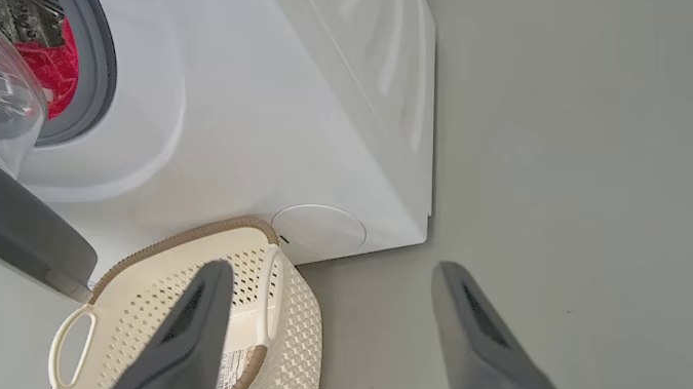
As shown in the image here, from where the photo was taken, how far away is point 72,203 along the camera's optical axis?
1.897 ft

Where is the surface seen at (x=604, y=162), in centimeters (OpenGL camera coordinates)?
(25.9, 3.2, -52.9)

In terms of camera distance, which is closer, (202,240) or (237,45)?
(237,45)

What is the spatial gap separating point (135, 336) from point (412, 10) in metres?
0.543

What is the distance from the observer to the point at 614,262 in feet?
1.520

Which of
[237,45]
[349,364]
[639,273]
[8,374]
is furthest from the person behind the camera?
[8,374]

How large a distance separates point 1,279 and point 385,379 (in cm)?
95.4

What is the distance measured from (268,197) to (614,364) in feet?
1.118

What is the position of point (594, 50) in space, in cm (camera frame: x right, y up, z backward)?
(29.8, 17.4, -62.8)

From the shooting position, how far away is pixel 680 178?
0.481 metres

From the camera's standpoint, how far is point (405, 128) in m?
0.538

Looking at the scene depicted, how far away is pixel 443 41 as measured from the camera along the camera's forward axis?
78.8 cm

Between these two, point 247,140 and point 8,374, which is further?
point 8,374

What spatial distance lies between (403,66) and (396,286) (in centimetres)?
24.9

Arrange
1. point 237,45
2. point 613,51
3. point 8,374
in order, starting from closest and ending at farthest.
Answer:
point 237,45
point 613,51
point 8,374

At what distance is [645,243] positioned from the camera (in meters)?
0.460

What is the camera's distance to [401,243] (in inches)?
22.25

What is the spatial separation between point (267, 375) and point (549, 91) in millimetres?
462

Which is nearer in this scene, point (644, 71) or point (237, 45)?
point (237, 45)

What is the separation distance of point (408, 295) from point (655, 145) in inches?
11.28

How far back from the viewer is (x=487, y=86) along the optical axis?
0.681 m

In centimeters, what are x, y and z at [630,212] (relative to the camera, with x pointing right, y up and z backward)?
(26.2, -1.7, -48.4)

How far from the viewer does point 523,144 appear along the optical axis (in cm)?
59.3
